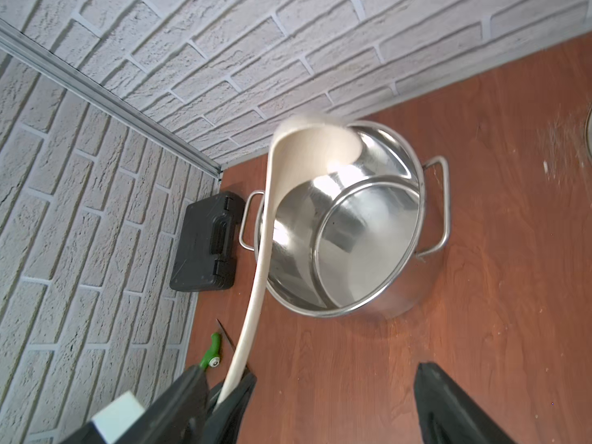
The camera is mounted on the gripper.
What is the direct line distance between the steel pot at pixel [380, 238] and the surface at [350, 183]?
around 4.5 inches
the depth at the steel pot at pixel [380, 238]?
around 19.0 inches
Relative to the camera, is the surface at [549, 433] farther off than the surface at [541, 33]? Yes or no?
no
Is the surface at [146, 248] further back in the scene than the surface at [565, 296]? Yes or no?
yes
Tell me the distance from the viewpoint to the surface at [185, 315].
around 32.3 inches
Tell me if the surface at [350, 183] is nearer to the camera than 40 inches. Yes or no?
yes
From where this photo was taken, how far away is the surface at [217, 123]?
around 28.2 inches
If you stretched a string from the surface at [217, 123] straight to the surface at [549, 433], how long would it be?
around 31.3 inches
